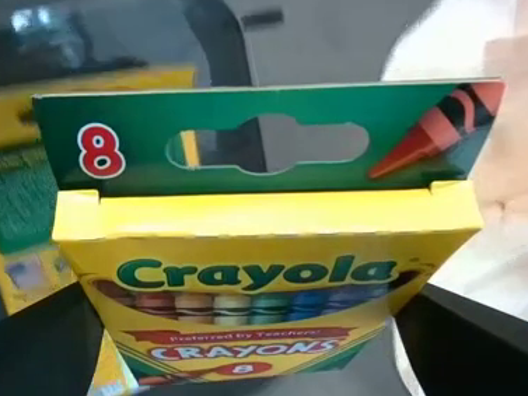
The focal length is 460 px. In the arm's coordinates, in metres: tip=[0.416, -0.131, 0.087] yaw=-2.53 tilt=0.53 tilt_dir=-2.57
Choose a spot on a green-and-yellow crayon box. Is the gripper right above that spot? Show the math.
Green-and-yellow crayon box: pixel (248, 272)
Where the gripper would land: (251, 293)
Offset right in the picture ≈ -0.015 m
Offset up in the picture ≈ 0.019 m
Picture right, in the arm's axes = (cos(yaw), sin(yaw)) = (cos(-2.53), sin(-2.53)) = (-0.819, -0.574)
Picture up, in the arm's axes = (-sin(yaw), cos(yaw)) = (0.574, -0.819)
Move = offset right × picture right + offset up × picture up = -0.015 × (-0.819, -0.574) + 0.019 × (0.574, -0.819) = (0.023, -0.007) m
New position = tip + move = (0.416, -0.131) + (0.023, -0.007) = (0.439, -0.138) m
Length of the move = √(0.023² + (-0.007)²) = 0.024 m
Lined up (within 0.02 m)? 0.024 ≥ 0.02, so no
